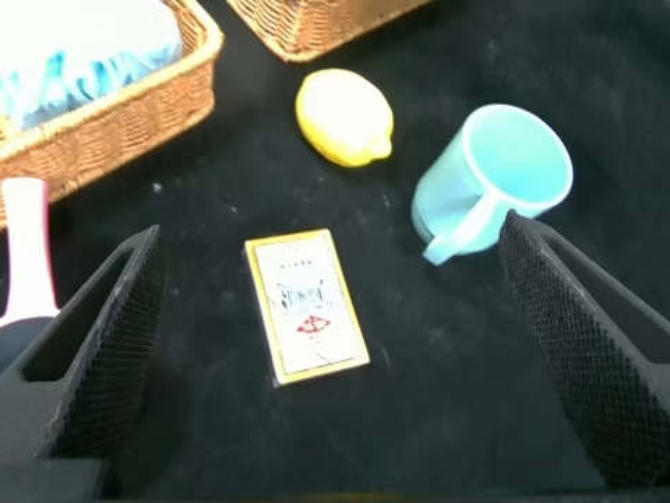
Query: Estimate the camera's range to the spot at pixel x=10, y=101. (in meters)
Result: Close to 0.248 meters.
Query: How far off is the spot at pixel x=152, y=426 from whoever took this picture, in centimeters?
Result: Looks like 25.5 centimeters.
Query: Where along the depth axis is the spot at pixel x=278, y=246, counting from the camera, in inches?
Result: It's roughly 12.2 inches from the lens.
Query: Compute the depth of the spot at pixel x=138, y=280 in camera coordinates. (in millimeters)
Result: Estimated at 91 millimeters.
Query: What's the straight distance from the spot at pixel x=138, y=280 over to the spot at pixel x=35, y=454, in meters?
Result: Estimated: 0.041 meters.
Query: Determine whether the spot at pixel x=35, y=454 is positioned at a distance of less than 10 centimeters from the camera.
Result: yes
